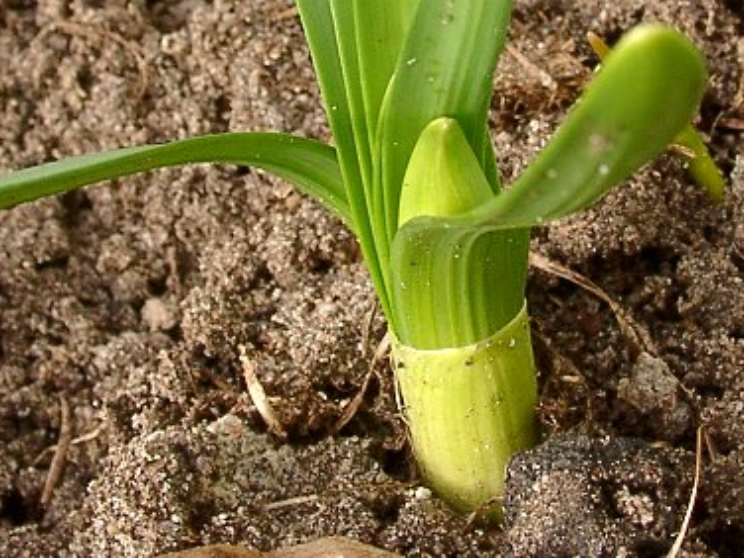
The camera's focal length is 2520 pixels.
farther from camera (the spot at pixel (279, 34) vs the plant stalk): the spot at pixel (279, 34)
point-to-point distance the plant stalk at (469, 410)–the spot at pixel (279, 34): 0.083 m
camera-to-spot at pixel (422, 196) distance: 0.282 m
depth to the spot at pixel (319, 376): 0.329 m
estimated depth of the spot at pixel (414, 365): 0.301 m
